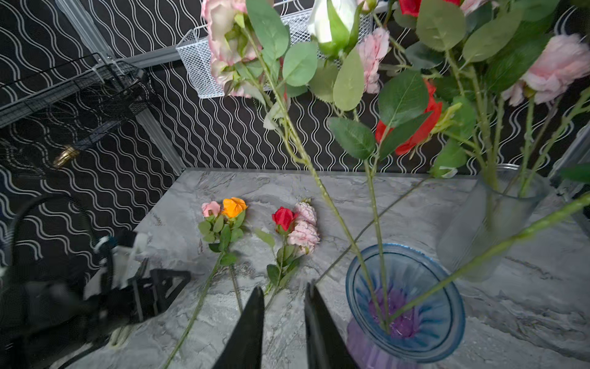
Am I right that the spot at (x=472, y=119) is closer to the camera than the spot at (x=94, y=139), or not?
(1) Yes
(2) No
(1)
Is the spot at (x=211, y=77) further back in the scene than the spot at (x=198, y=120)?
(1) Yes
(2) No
(2)
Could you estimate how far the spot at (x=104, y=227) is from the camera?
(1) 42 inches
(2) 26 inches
(2)
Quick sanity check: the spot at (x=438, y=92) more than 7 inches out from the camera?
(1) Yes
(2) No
(1)
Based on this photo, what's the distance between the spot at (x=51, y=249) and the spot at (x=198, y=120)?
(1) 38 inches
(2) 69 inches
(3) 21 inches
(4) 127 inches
(3)
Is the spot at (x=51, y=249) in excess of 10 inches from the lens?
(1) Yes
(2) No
(1)
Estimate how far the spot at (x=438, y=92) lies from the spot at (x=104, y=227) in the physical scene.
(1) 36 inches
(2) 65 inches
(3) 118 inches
(1)
